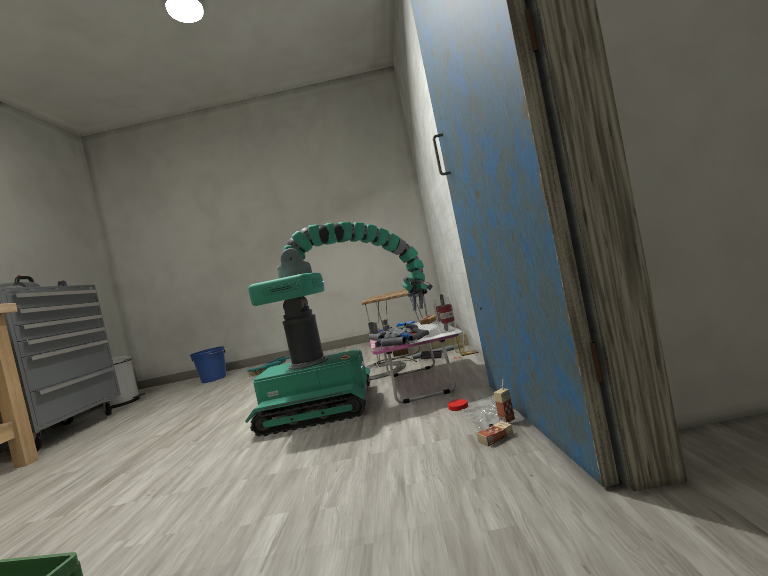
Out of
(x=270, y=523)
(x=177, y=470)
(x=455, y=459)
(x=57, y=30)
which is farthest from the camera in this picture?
(x=57, y=30)

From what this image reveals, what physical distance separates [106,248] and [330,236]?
301.7 cm

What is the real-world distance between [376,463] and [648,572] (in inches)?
29.44

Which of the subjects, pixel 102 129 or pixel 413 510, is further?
pixel 102 129

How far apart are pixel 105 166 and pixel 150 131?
0.554m

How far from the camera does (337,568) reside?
796mm

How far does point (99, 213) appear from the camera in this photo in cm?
363.9

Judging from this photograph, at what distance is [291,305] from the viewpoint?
1.798 m

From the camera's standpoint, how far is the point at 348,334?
363.1cm

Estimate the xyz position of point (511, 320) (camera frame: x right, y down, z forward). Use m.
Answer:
(0.415, 0.106, 1.224)

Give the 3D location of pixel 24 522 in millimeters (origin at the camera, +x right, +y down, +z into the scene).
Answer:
(-1264, 825, 1324)

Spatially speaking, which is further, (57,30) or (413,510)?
(57,30)

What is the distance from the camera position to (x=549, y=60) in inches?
31.86

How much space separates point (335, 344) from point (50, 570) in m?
2.872

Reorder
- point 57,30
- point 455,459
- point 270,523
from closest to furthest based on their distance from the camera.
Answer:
1. point 270,523
2. point 455,459
3. point 57,30

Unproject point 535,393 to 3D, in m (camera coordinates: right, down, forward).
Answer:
(0.463, 0.323, 1.151)

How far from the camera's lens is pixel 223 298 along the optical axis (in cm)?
364.3

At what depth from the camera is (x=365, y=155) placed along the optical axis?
3568 mm

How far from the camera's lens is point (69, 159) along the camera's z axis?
3420 mm

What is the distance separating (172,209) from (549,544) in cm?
393.3

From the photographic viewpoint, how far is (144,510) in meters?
1.227

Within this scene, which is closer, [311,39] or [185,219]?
[311,39]

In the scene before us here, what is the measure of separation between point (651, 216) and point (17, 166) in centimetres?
408.2
